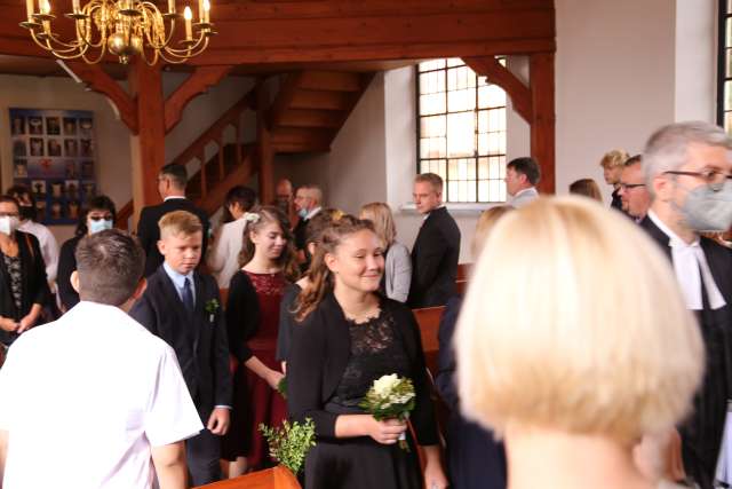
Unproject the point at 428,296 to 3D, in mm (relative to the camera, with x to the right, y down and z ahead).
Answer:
(466, 385, 5809)

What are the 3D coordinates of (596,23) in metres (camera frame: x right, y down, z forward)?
(2.54, -2.43, 8.55)

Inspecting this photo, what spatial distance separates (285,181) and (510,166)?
4257mm

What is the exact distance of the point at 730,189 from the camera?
8.14 ft

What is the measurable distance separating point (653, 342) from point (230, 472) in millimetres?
3772

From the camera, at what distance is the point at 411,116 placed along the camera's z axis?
12.1 meters

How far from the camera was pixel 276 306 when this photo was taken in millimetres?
4328

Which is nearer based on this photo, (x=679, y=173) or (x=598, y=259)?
(x=598, y=259)

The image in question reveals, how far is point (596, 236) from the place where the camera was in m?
1.09

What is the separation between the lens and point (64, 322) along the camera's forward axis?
2232mm

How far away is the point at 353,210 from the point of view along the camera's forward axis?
12.9 meters

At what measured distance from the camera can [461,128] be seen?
37.4 feet

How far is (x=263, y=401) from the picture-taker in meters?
4.35

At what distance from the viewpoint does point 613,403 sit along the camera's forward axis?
3.59 feet

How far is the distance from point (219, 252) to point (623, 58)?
16.4ft

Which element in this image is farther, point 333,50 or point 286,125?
point 286,125

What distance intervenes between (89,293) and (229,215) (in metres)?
4.45

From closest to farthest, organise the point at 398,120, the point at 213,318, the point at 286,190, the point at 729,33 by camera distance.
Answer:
the point at 213,318, the point at 729,33, the point at 286,190, the point at 398,120

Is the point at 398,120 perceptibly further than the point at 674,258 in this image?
Yes

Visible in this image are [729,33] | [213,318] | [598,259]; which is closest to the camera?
[598,259]

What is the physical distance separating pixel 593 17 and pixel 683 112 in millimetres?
1559

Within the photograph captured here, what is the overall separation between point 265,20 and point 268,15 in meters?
0.06

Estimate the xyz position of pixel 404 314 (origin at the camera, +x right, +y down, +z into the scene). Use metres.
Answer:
(0.15, 0.27, 2.98)
